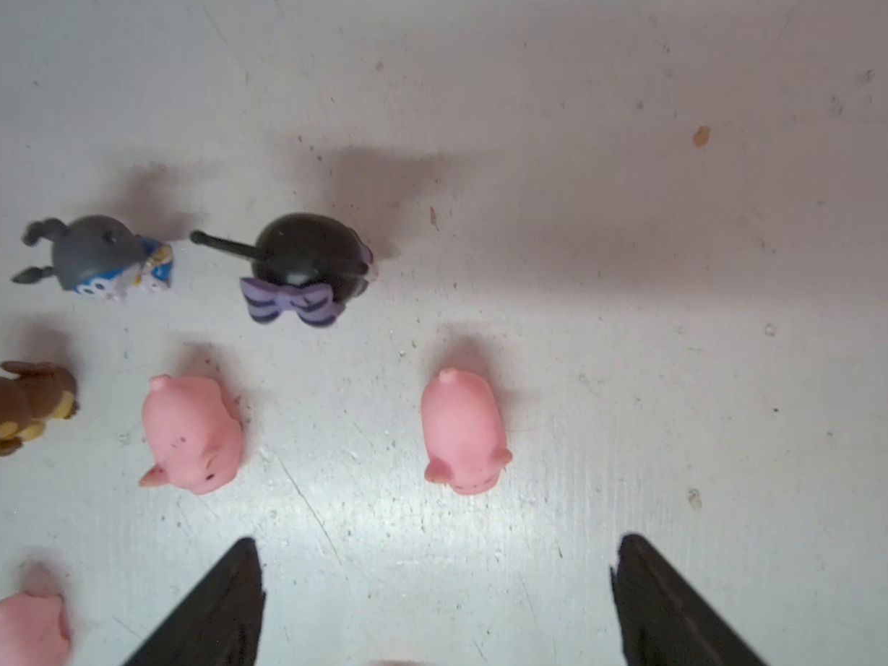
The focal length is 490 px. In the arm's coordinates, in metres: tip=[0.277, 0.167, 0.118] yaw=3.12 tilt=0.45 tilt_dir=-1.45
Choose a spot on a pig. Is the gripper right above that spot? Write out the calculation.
Pig: at (463, 434)
Where the gripper would land: (454, 426)
Gap right in the picture ≈ 0.004 m
Gap up in the picture ≈ -0.002 m
Picture right, in the arm's axes = (cos(yaw), sin(yaw)) = (cos(3.12), sin(3.12)) = (-1.000, 0.022)
Picture up, in the arm's axes = (-sin(yaw), cos(yaw)) = (-0.022, -1.000)
Move = gap right × picture right + gap up × picture up = 0.004 × (-1.000, 0.022) + (-0.002) × (-0.022, -1.000) = (-0.004, 0.002) m
New position = tip + move = (0.277, 0.167) + (-0.004, 0.002) = (0.273, 0.169) m
Distance to move = √((-0.004)² + 0.002²) = 0.004 m
Lined up (within 0.02 m)? 0.004 < 0.02, so yes
